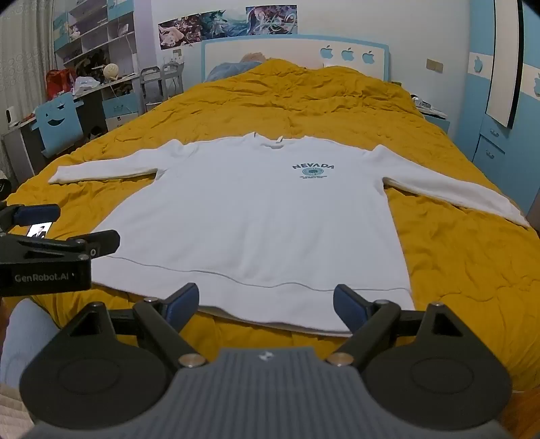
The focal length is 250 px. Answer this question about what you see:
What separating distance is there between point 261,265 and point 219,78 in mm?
1588

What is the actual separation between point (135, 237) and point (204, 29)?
2.220 m

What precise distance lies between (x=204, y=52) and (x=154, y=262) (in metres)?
2.199

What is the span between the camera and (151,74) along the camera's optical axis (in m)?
1.651

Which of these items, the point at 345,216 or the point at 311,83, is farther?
the point at 311,83

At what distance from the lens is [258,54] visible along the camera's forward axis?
5.548 ft

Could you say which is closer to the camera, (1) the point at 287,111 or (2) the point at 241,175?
(2) the point at 241,175

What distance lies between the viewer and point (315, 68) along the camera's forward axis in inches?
66.24

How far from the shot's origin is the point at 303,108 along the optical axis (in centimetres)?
107.3

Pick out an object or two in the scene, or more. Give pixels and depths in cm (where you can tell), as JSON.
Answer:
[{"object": "white long-sleeved sweatshirt", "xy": [250, 216], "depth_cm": 40.0}, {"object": "headboard", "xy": [297, 51], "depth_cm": 163.8}, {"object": "yellow bedspread", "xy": [456, 270], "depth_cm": 29.4}, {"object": "blue chair", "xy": [59, 125]}, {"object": "lit phone", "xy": [39, 230]}]

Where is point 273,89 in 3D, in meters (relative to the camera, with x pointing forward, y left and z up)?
(1.373, -0.033, 0.845)

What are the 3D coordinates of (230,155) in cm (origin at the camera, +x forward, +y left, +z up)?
(62.8, 9.8, 19.0)

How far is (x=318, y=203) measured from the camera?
1.387 ft

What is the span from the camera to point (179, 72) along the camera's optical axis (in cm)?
182.0

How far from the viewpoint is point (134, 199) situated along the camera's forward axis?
472 millimetres

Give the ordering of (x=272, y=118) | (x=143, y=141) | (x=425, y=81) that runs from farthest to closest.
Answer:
(x=425, y=81)
(x=272, y=118)
(x=143, y=141)

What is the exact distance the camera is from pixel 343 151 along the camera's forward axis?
635 mm

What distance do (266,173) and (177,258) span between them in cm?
27.9
